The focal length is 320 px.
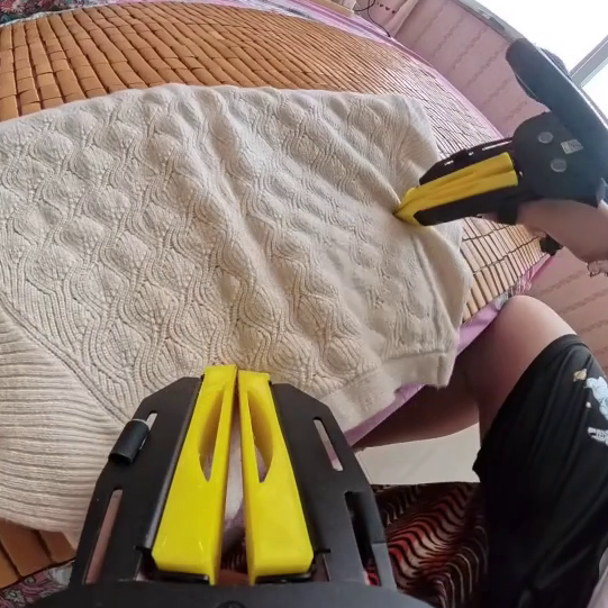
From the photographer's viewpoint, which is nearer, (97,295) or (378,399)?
(97,295)

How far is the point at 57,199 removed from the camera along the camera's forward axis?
0.152 metres

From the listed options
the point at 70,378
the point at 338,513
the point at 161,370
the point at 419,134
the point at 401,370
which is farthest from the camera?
the point at 419,134

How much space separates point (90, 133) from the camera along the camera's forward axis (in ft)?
0.555

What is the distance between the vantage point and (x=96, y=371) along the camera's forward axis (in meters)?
0.134

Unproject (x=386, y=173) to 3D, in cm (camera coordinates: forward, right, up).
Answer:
(31.4, 8.6, 13.4)

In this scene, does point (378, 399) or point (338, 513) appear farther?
point (378, 399)

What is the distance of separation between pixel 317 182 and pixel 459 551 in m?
0.383

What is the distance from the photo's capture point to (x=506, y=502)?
25.6 centimetres

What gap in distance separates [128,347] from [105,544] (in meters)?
0.120

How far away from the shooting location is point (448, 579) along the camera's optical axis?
0.215 meters

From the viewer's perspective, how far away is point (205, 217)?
0.200 metres

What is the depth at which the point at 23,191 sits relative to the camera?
0.460ft

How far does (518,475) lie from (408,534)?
146 mm

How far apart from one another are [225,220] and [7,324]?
148mm

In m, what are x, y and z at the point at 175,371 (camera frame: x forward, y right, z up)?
(0.158, -0.069, -0.035)

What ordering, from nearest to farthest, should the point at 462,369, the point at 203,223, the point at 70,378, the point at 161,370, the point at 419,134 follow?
the point at 70,378, the point at 161,370, the point at 203,223, the point at 419,134, the point at 462,369

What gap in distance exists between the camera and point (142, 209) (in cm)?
17.9

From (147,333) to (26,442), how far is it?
0.086 m

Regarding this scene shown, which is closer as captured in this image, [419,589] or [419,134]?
[419,589]

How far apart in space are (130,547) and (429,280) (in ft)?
0.954

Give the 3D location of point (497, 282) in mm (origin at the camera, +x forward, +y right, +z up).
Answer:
(397, 263, 38)

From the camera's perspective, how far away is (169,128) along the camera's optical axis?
199 mm
